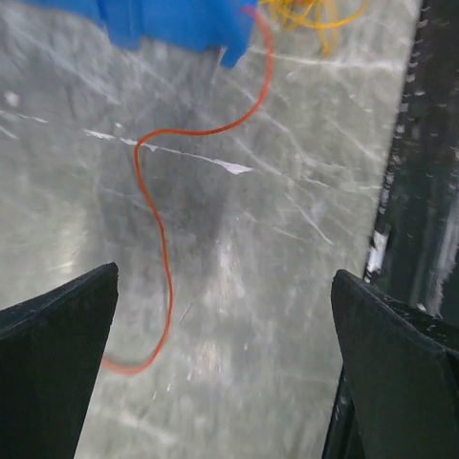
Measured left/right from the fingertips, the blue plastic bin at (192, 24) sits 1.0 inches left.
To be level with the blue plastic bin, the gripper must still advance 6.7 inches.
